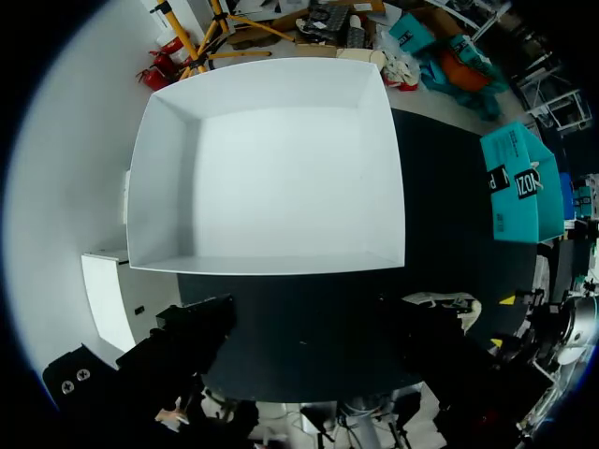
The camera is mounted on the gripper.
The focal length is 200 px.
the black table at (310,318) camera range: 34.7 centimetres
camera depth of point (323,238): 34.6 centimetres
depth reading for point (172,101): 24.8 centimetres
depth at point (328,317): 34.7 centimetres
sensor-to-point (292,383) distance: 34.8 centimetres
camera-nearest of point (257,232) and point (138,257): point (138,257)
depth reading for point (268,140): 34.3 centimetres
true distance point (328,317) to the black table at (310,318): 3.4 centimetres
